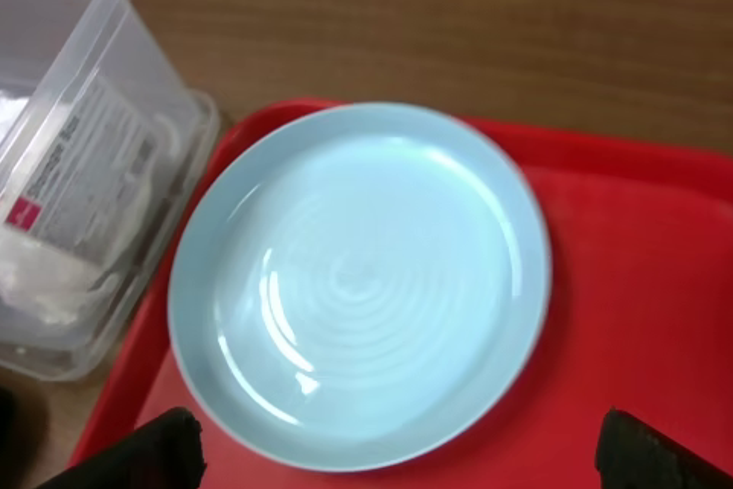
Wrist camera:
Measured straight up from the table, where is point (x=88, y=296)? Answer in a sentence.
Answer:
Measured up from the table, point (x=88, y=296) is at 2.7 cm.
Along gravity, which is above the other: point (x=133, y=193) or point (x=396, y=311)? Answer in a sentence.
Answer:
The one that's higher is point (x=133, y=193).
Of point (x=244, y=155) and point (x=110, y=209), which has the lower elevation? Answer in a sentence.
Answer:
Of point (x=244, y=155) and point (x=110, y=209), point (x=244, y=155) is lower.
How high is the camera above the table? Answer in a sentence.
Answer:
The camera is 23.6 cm above the table.
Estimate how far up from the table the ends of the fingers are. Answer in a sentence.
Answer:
To bring its tips level with the table, the hand must descend 13.7 cm.
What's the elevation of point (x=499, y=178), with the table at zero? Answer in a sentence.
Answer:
Relative to the table, the height of point (x=499, y=178) is 1.8 cm.
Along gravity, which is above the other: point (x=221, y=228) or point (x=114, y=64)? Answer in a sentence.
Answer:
Of point (x=221, y=228) and point (x=114, y=64), point (x=114, y=64) is higher.
